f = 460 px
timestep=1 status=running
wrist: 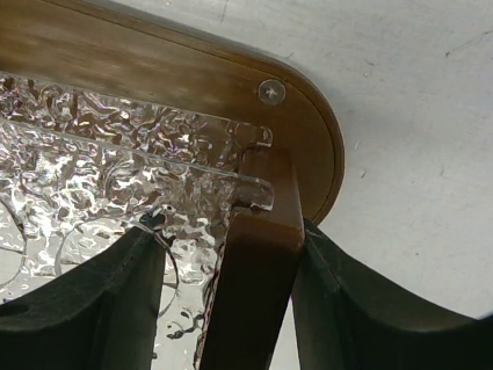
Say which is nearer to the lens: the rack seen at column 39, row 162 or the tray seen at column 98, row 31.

the rack

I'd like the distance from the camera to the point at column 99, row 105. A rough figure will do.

approximately 0.17 m

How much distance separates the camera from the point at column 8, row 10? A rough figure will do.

approximately 0.18 m

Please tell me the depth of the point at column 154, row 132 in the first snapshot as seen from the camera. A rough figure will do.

approximately 0.17 m

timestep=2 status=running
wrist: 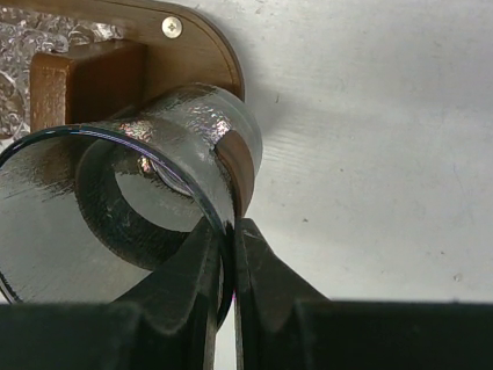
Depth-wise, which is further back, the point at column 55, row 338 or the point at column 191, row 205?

the point at column 191, row 205

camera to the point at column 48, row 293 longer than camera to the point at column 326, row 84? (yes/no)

no

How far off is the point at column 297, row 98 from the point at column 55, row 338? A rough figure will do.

approximately 0.25 m

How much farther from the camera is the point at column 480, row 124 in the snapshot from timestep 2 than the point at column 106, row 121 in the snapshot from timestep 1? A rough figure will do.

0.09 m

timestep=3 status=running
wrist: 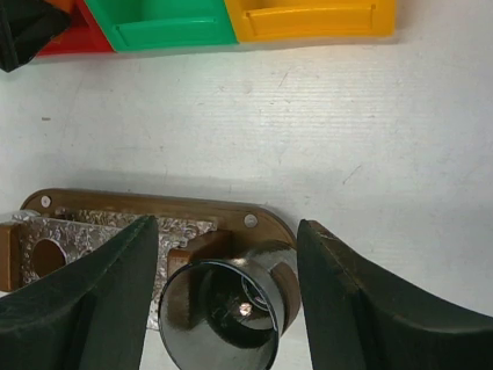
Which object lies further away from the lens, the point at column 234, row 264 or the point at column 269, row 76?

the point at column 269, row 76

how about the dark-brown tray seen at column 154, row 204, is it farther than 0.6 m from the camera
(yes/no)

no

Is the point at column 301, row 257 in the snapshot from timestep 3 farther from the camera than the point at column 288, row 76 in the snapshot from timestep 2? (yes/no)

no

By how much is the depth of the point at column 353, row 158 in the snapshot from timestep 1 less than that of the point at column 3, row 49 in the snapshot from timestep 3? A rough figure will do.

0.11 m

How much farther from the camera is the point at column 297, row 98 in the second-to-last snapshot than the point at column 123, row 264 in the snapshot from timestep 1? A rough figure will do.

0.17 m

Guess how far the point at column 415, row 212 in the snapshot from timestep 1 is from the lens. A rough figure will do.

approximately 0.24 m

